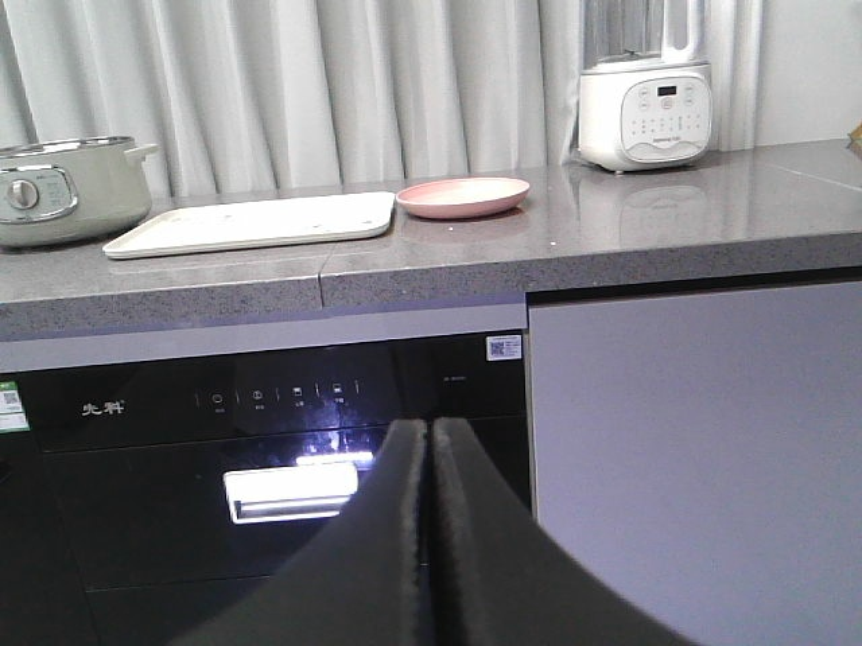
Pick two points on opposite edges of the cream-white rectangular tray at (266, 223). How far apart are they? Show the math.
Actual size ~ 38.5 cm
Edge pixels: (120, 236), (391, 212)
Size in the image = sqrt((391 - 120)**2 + (236 - 212)**2) = 272 px
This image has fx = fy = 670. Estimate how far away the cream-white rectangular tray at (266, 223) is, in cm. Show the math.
Depth = focal length * actual size / size in the image = 670 * 38.5 / 272 = 94.8 cm
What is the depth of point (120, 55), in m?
1.272
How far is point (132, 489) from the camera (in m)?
0.842
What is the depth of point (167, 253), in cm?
87.6
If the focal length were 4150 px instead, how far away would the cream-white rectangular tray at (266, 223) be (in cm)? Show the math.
Depth = focal length * actual size / size in the image = 4150 * 38.5 / 272 = 587.4 cm
